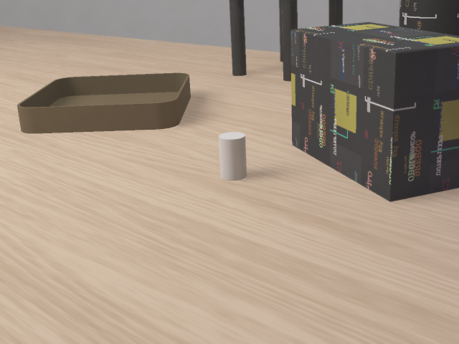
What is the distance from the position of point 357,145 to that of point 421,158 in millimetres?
41

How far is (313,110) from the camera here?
0.431 metres

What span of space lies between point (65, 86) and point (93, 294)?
419mm

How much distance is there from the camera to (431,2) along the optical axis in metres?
0.520

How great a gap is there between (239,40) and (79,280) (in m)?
0.485

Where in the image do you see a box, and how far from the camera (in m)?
(379, 105), 0.355 m

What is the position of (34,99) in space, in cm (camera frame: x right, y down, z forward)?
(-17.9, -6.6, 58.2)

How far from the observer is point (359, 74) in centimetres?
36.9

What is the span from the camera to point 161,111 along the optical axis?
0.528 metres

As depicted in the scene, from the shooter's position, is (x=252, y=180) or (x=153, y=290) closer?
(x=153, y=290)

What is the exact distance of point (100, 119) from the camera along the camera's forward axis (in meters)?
0.532

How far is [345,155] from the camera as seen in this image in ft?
1.311

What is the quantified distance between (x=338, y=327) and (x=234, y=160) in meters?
0.175

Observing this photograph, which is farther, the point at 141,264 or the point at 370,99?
the point at 370,99

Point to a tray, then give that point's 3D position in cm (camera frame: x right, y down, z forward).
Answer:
(107, 94), at (-12.7, -8.0, 65.9)

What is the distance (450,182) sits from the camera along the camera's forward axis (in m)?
0.372

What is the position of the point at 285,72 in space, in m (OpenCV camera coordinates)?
(0.062, -0.109, 0.696)

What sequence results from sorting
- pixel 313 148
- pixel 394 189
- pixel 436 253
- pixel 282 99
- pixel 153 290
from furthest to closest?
1. pixel 282 99
2. pixel 313 148
3. pixel 394 189
4. pixel 436 253
5. pixel 153 290

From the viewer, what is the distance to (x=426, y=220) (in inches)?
13.22
